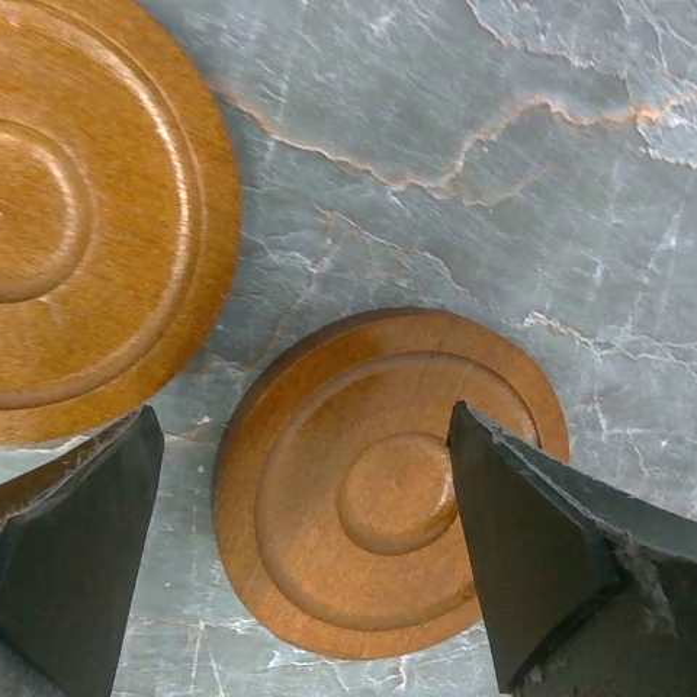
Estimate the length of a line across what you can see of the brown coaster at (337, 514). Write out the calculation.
Physical size ≈ 10.7 cm
Edges: (288, 640), (465, 320)
Size in the image = √((465 − 288)² + (640 − 320)²) = 366 px
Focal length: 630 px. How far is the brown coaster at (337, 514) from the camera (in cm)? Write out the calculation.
Depth = focal length × physical size ÷ size in the image = 630 × 10.7 ÷ 366 = 18.4 cm
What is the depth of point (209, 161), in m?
0.14
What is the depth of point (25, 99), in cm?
13.4
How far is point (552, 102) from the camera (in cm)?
17.3
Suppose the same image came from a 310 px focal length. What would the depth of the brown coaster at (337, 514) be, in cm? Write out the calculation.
Depth = focal length × physical size ÷ size in the image = 310 × 10.7 ÷ 366 = 9.1 cm
